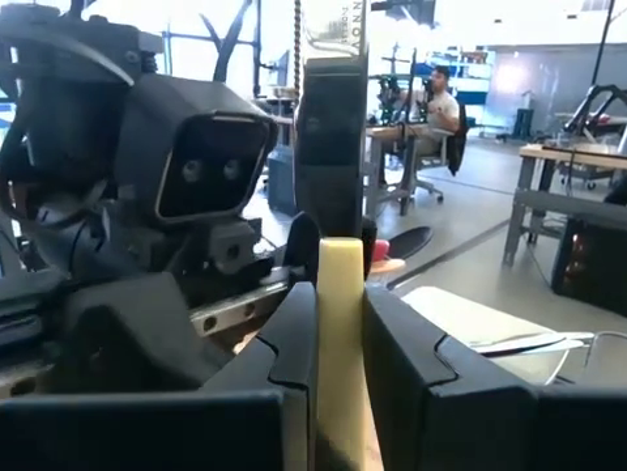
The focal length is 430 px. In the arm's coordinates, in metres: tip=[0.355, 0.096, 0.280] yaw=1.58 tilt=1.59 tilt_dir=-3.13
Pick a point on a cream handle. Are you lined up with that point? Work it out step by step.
Cream handle: pixel (340, 283)
Going straight down, the gripper lands at: (347, 305)
Error right in the image ≈ -0.002 m
Error up in the image ≈ -0.006 m (measured in the arm's xy plane; from this camera angle, the point appears above the landing spot)
Image right, in the arm's axes = (cos(yaw), sin(yaw)) = (cos(1.58), sin(1.58)) = (-0.009, 1.000)
Image up, in the arm's axes = (-sin(yaw), cos(yaw)) = (-1.000, -0.009)
Move = error right × image right + error up × image up = -0.002 × (-0.009, 1.000) + (-0.006) × (-1.000, -0.009) = (0.006, -0.002) m
New position = tip + move = (0.355, 0.096) + (0.006, -0.002) = (0.361, 0.094) m
Length of the move = √(0.006² + (-0.002)²) = 0.006 m
Lined up (within 0.02 m)? 0.006 < 0.02, so yes
